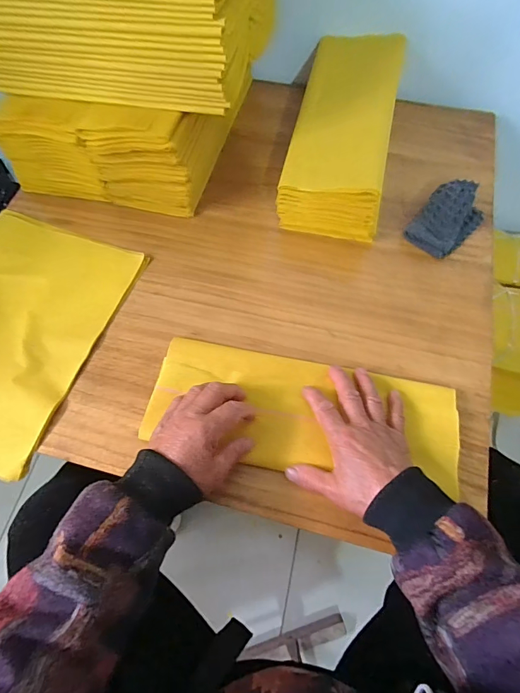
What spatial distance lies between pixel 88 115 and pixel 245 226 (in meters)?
0.223

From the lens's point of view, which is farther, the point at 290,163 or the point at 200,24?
the point at 290,163

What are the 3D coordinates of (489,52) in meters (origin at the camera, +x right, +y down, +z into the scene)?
(0.602, -0.772, 1.014)

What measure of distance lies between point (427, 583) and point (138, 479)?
0.766ft

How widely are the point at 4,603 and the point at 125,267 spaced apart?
36.4cm

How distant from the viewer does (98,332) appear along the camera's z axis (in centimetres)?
46.8

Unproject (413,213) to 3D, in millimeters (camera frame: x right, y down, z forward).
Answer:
(208, -181, 523)

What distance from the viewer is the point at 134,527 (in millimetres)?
295

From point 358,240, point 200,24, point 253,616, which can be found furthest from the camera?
point 253,616

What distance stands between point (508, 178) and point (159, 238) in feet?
3.543

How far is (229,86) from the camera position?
45.4 centimetres

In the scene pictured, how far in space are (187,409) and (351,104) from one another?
44.4 centimetres

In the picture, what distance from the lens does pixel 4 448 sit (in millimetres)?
403

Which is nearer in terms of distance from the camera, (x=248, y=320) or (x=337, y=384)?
(x=337, y=384)

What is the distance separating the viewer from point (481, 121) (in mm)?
597

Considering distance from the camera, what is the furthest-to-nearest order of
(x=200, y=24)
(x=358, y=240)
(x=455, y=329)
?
(x=358, y=240) → (x=455, y=329) → (x=200, y=24)

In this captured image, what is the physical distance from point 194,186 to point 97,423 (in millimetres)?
327

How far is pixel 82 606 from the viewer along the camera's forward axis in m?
0.262

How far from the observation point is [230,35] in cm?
40.7

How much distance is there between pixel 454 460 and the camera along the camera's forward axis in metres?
0.381

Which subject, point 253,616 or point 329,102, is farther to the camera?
point 253,616

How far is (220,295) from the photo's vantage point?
0.490 metres

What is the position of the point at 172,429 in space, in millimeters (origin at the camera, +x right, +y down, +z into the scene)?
(-80, 76, 355)
